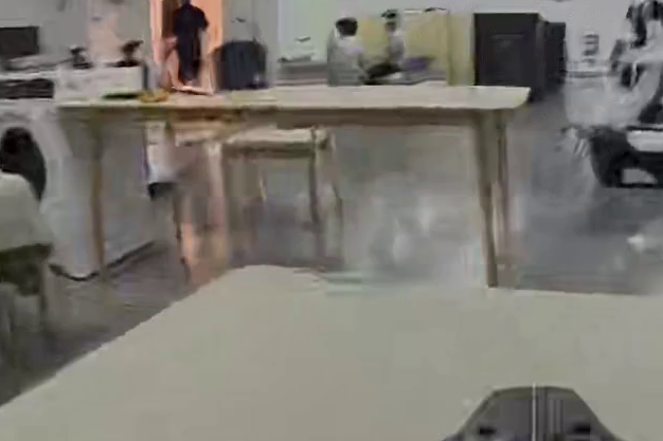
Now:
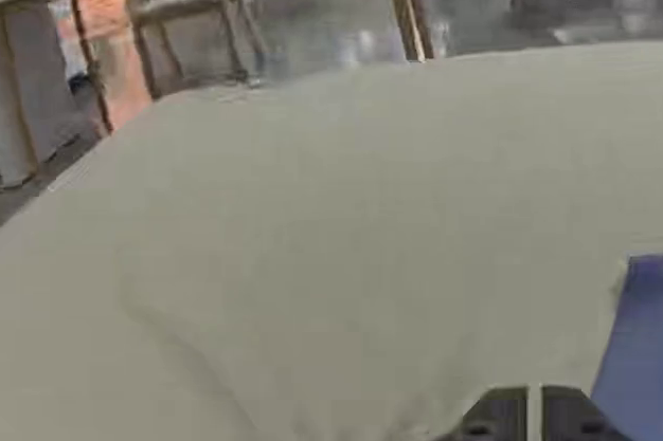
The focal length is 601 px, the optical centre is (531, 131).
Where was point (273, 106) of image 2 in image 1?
[346, 312]
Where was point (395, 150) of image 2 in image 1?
[464, 402]
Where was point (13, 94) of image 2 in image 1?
[92, 193]
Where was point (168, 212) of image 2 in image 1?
[235, 415]
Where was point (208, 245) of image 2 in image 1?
out of view
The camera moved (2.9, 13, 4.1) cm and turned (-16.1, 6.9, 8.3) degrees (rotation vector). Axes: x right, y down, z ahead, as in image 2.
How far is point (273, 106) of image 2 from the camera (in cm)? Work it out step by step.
Same point in image 1: (346, 312)
Lens distortion: too large to triangulate
Depth by eye ≈ 95.5 cm
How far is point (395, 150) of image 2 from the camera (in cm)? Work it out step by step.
Same point in image 1: (464, 402)
Lens distortion: too large to triangulate
Depth by eye ≈ 74.3 cm
